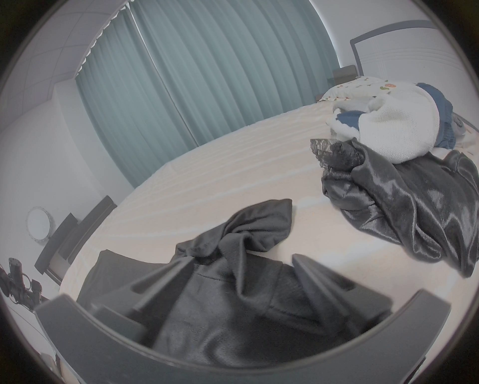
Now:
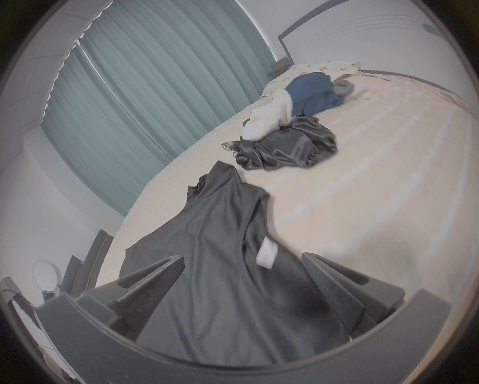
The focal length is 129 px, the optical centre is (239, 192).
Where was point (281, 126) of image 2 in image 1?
[429, 154]
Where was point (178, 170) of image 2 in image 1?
[199, 160]
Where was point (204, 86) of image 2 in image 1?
[255, 73]
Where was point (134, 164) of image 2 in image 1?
[158, 139]
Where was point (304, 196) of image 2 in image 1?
out of view
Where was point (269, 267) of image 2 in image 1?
out of view
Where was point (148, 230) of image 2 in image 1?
[129, 240]
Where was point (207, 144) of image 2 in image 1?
[246, 137]
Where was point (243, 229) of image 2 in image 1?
out of view
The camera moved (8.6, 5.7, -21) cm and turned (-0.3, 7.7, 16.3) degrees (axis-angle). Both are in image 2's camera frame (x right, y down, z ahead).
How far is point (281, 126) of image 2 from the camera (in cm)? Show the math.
Same point in image 1: (429, 154)
Lens distortion: too large to triangulate
Depth by eye ≈ 28.6 cm
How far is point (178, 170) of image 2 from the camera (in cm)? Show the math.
Same point in image 1: (199, 160)
Lens distortion: small
Without the rotation = (199, 160) rotated by (0.3, -7.7, -16.3) degrees = (171, 173)
Shift in x = 171 − 178 = -7 px, too small to triangulate
Depth by eye ≈ 78.6 cm
